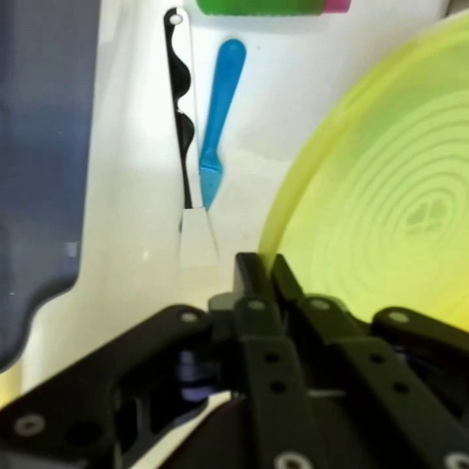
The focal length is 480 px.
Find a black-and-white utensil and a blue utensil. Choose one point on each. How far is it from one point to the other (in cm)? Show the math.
Black-and-white utensil: at (180, 78), depth ≈ 38.9 cm
Blue utensil: at (225, 88), depth ≈ 39.1 cm
Offset across the image ≈ 3.8 cm
Depth offset = 39.1 − 38.9 = 0.2 cm
Distance = √(offset across the image² + depth offset²) = √(3.8² + 0.2²) = 3.8 cm
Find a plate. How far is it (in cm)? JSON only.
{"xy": [428, 172], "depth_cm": 18.3}
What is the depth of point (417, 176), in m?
0.182
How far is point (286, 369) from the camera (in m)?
0.094
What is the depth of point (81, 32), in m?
0.204
